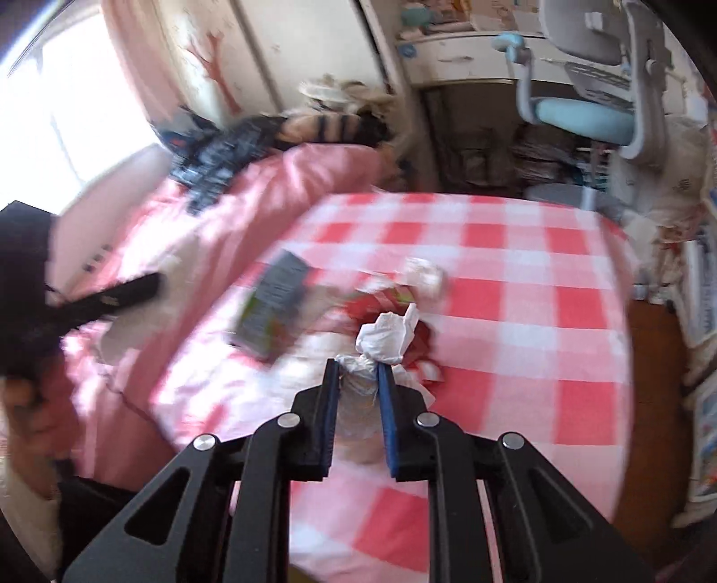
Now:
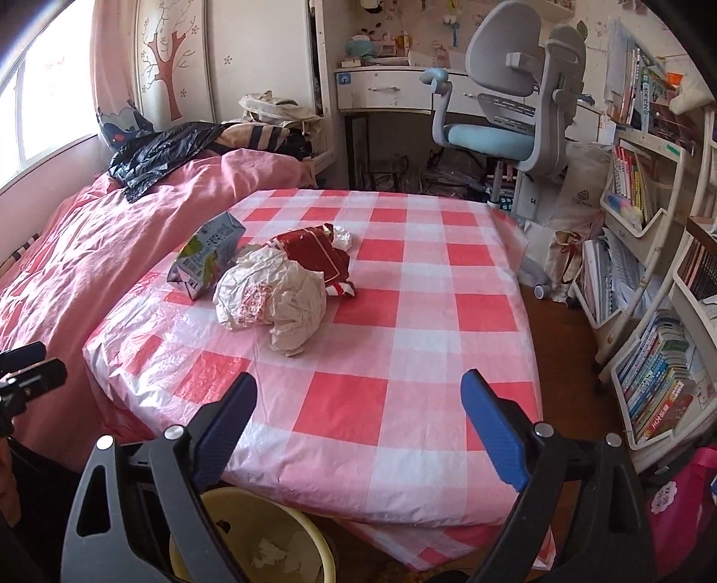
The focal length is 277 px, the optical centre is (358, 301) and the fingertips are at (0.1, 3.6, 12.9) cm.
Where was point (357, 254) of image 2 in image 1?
[447, 305]
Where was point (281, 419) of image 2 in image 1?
[340, 531]
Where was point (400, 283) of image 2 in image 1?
[495, 360]
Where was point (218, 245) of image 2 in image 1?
[280, 298]
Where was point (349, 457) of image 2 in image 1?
[400, 581]
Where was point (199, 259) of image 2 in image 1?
[258, 322]
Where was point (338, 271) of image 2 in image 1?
[418, 350]
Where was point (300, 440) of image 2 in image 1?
[357, 557]
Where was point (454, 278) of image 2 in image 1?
[559, 351]
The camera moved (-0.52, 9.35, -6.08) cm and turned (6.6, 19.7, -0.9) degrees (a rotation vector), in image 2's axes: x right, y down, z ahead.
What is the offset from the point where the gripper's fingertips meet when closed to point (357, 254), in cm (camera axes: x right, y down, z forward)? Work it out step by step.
In image 1: (447, 305)
Lens distortion: small
Corrected for the turn = (447, 305) rotated by (-6.6, -19.7, 0.9) degrees = (349, 337)
Disparity in y = 337 − 254 = 83 px
Pixels from centre = 337 − 301 = 36 px
Depth = (focal length × move down − pixels from centre × move ahead) / disparity = (277 × 9.35 − 36 × (-6.08)) / 83 = (2589.95 − (-218.88)) / 83 = 2808.83 / 83 = 33.8 cm
Right of the camera ≈ 0.0 cm
Down from the camera ≈ -5.9 cm
Offset = (right, down, depth) − fingertips = (0.0, -5.9, 33.8) − (0.1, 3.6, 12.9) = (-0.1, -9.5, 20.9) cm
Between the fingers? no
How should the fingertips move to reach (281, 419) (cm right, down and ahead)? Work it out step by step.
In image 1: (340, 531)
Lens distortion: too large to triangulate
Depth by eye ≈ 17.1 cm
Right of the camera ≈ -5.2 cm
Down from the camera ≈ 8.0 cm
Offset = (right, down, depth) − fingertips = (-5.2, 8.0, 17.1) − (0.1, 3.6, 12.9) = (-5.3, 4.4, 4.2) cm
Between the fingers? no
